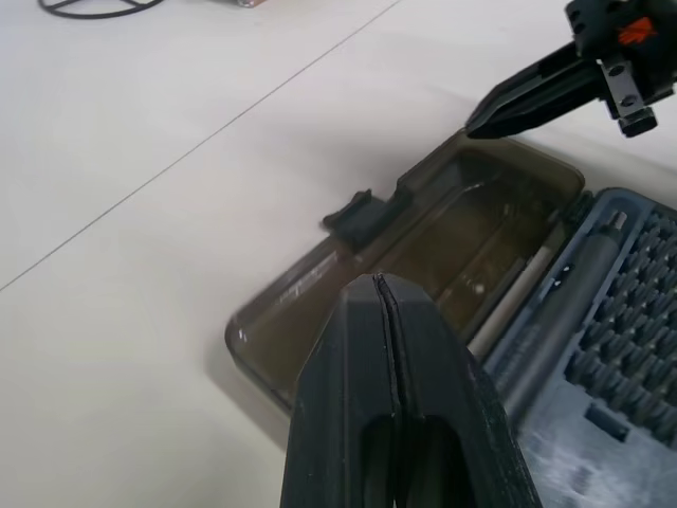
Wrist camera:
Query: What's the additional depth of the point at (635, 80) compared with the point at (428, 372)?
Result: Roughly 12.0 centimetres.
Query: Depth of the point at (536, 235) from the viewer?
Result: Depth: 21.5 centimetres.
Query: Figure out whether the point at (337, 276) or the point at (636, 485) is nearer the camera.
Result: The point at (636, 485), it seems.
